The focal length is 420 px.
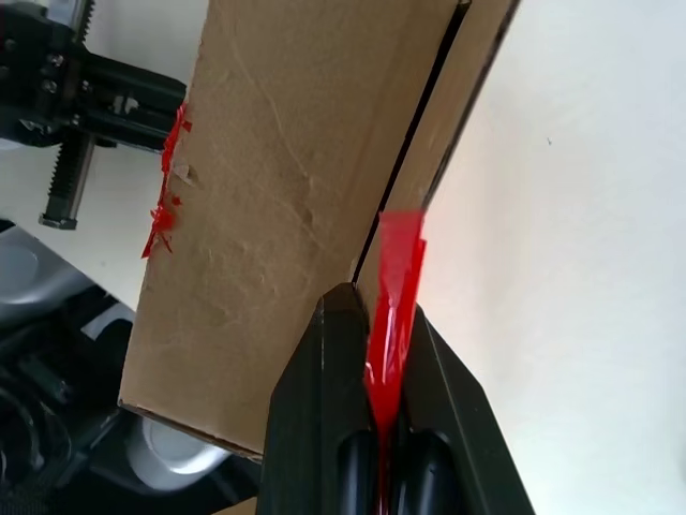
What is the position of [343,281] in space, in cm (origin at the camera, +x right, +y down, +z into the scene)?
(0.2, 0.6, 10.0)

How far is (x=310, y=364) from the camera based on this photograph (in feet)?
0.217

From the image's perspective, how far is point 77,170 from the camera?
0.180 metres

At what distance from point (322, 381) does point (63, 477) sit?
0.375 metres

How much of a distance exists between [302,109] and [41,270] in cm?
42.2

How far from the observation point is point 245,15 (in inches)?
3.49

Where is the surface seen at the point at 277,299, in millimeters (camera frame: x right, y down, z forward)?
(-14, 11, 102)

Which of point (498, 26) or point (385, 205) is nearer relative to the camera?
point (498, 26)

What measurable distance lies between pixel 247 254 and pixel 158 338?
3.2 centimetres

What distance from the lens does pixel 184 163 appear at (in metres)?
0.096

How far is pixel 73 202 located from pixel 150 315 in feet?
0.361

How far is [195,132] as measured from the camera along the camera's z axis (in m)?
0.095

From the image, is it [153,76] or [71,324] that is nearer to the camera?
[153,76]

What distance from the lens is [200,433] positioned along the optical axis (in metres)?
0.109

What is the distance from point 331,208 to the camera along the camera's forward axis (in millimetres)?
98

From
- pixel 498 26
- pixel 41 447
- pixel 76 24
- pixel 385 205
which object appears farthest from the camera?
pixel 41 447

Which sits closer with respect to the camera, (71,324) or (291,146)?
(291,146)

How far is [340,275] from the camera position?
0.101 meters

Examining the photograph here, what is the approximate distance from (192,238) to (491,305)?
0.147 meters

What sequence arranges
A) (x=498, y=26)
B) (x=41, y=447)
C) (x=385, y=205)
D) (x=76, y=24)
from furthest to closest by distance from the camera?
(x=41, y=447) > (x=76, y=24) > (x=385, y=205) > (x=498, y=26)

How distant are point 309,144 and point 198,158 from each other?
0.025 meters

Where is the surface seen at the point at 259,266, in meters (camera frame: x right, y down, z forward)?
(-0.018, 0.003, 0.101)

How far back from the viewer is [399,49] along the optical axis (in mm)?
89
